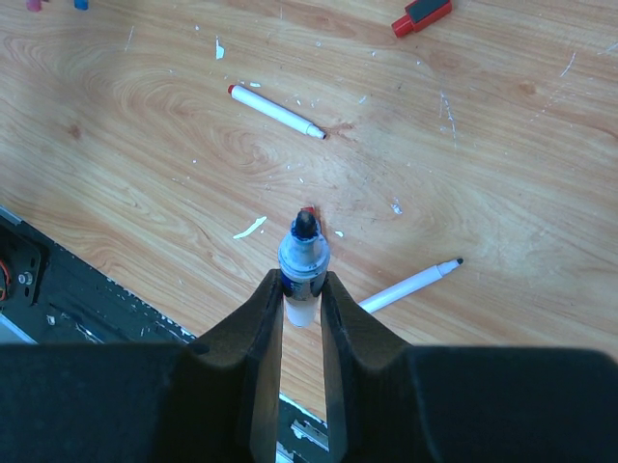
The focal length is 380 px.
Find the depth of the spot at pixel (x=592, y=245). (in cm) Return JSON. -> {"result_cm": 21}
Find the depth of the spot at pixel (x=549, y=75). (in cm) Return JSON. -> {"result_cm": 21}
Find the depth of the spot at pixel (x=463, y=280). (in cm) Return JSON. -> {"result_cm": 23}
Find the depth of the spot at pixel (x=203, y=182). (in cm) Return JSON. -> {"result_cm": 30}
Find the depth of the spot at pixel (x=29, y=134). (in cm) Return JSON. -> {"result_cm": 38}
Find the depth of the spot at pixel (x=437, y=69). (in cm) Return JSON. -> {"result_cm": 23}
